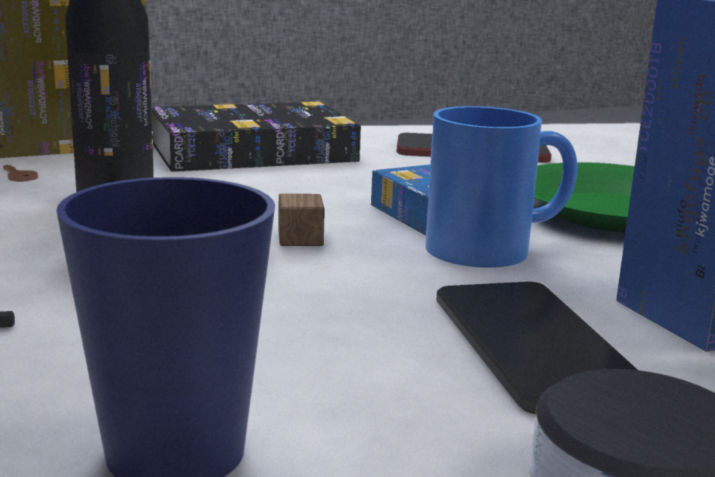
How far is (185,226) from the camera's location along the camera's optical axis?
0.39 metres

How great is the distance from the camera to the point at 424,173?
719mm

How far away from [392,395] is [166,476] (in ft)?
0.41

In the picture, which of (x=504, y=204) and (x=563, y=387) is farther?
(x=504, y=204)

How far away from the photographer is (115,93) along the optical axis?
679 millimetres

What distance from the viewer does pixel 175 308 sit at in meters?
0.32

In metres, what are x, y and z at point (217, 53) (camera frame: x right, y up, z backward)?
(-0.601, 0.797, -3.974)

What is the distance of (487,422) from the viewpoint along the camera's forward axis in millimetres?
417

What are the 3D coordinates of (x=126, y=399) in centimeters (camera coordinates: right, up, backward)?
(-8.6, -5.9, -34.2)

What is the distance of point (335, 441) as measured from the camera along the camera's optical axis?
39.7 cm

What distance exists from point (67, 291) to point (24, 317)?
0.04 metres

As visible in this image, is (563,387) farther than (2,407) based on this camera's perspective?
No

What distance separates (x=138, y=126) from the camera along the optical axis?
2.285 feet

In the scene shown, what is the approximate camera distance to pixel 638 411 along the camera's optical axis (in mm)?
360

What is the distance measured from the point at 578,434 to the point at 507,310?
18.1 centimetres

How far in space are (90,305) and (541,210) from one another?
1.270 feet

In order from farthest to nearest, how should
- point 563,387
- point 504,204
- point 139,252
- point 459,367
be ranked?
1. point 504,204
2. point 459,367
3. point 563,387
4. point 139,252
